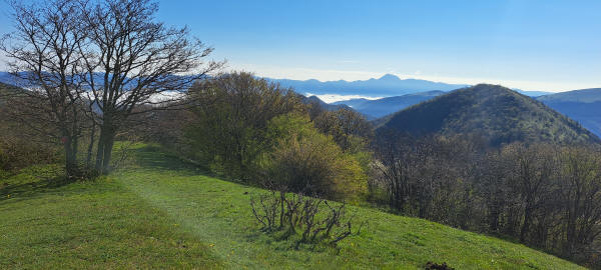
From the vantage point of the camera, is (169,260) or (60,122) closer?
(169,260)

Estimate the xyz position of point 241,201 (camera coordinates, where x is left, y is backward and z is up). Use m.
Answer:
(4.00, -19.23, -4.55)

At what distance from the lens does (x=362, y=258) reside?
11.3m

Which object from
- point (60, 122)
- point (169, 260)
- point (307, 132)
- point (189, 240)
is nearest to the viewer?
point (169, 260)

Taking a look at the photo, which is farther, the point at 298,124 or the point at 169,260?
the point at 298,124

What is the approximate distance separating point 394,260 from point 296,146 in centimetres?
2021

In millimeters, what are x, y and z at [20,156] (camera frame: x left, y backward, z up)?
(27445, -27609, -2111)

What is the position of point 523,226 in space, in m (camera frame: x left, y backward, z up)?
(-29.82, -37.69, -12.26)

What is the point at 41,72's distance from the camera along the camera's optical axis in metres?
21.2

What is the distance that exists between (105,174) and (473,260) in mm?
27938

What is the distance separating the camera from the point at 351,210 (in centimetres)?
2086

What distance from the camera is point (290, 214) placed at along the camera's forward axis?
12.6 metres

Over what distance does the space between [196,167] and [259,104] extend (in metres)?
12.7

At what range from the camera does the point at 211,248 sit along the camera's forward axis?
10.5 metres

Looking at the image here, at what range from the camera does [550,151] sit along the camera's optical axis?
132 feet

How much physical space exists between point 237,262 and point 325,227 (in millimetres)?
4593

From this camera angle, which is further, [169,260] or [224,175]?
[224,175]

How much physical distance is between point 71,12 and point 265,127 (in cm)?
2410

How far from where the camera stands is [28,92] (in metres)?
21.4

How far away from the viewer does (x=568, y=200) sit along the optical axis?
3547cm

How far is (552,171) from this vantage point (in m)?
36.5

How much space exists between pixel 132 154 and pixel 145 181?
18.0m

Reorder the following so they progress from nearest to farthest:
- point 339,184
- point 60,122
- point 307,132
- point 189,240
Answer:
point 189,240, point 60,122, point 339,184, point 307,132
